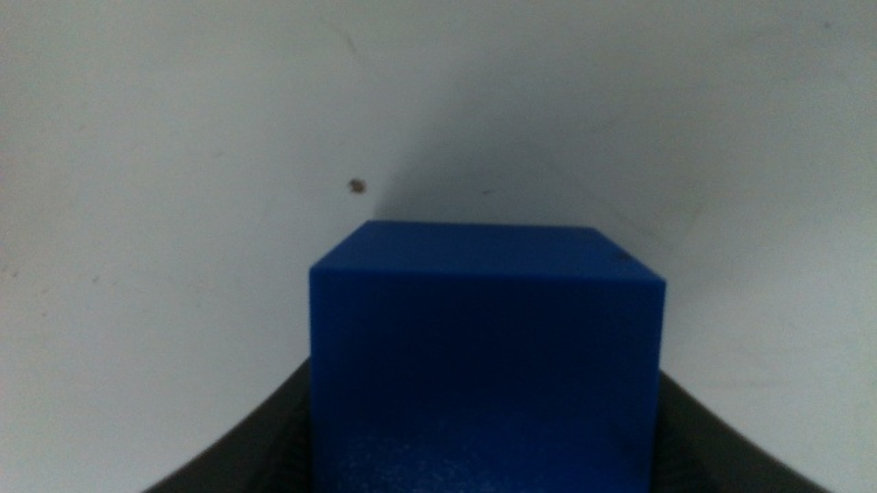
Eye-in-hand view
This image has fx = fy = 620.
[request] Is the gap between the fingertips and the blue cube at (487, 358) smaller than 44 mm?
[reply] Yes
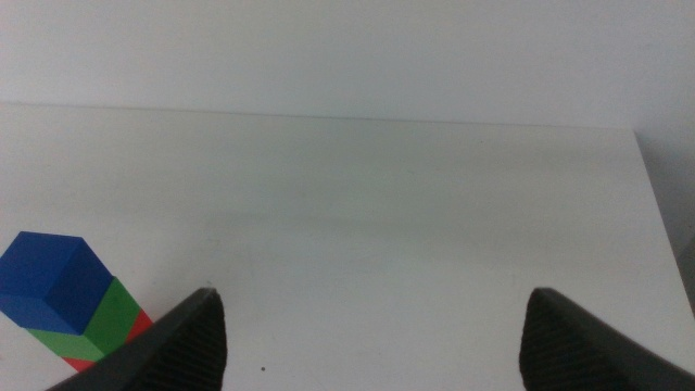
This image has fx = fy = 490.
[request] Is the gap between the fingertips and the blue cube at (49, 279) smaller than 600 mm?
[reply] Yes
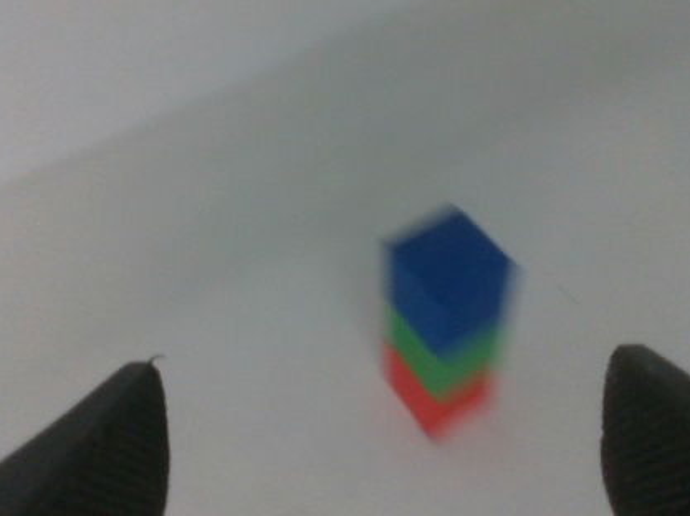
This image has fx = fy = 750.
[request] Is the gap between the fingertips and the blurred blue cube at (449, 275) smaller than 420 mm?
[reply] Yes
